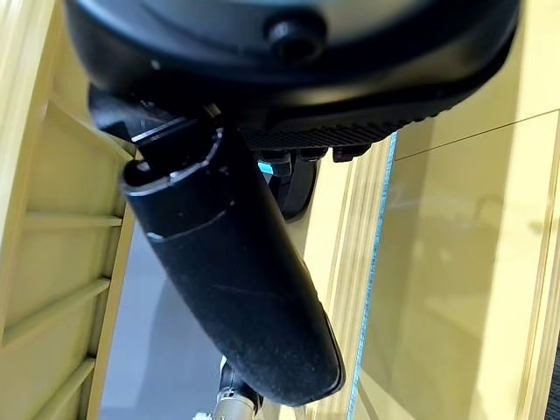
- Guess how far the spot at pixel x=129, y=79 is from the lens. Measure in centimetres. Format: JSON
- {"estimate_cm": 5.2}
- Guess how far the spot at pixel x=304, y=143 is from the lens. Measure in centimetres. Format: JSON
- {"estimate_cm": 7.9}
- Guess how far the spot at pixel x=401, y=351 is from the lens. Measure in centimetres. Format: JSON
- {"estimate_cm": 66.2}
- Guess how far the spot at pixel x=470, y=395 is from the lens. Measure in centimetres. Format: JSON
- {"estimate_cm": 49.1}
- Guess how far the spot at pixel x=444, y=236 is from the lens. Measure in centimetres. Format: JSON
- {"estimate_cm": 60.2}
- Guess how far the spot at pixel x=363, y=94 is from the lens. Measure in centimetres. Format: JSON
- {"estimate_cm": 5.4}
